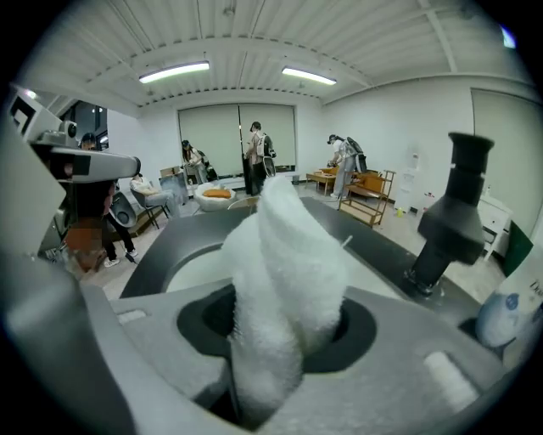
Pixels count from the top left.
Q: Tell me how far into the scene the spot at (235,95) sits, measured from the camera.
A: approx. 107.9 in
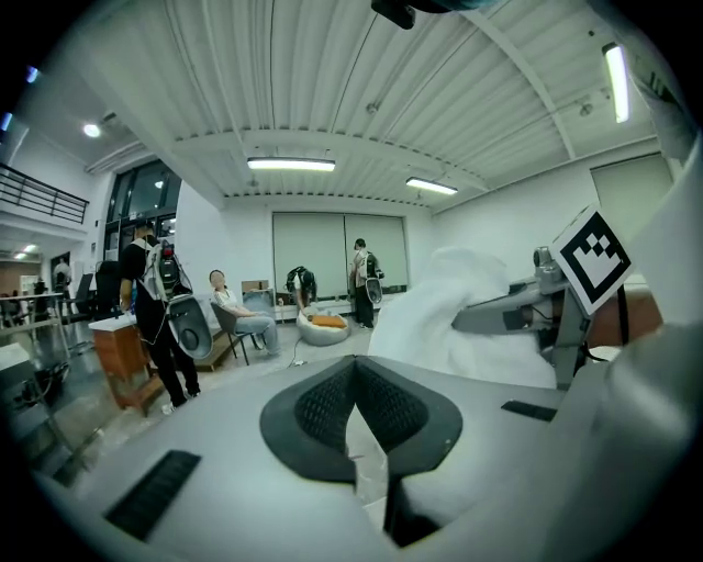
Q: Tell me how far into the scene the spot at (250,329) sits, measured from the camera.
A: approx. 69.5 in
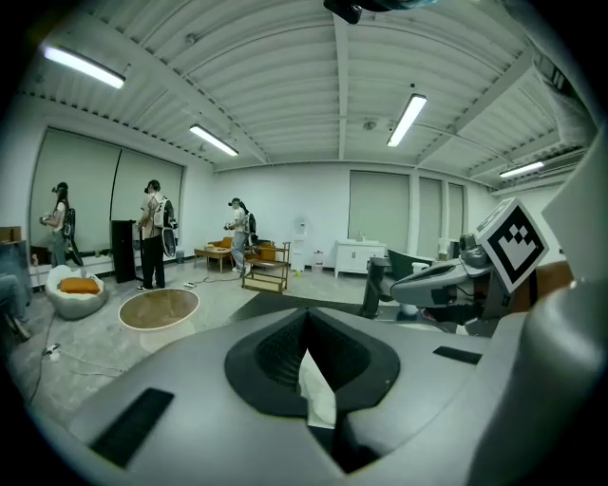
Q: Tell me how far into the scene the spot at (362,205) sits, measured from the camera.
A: approx. 133.0 in
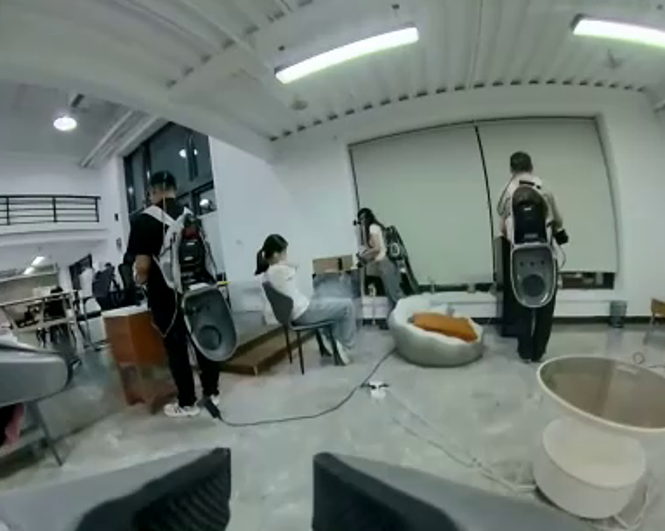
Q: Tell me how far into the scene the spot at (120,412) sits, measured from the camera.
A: approx. 53.3 in
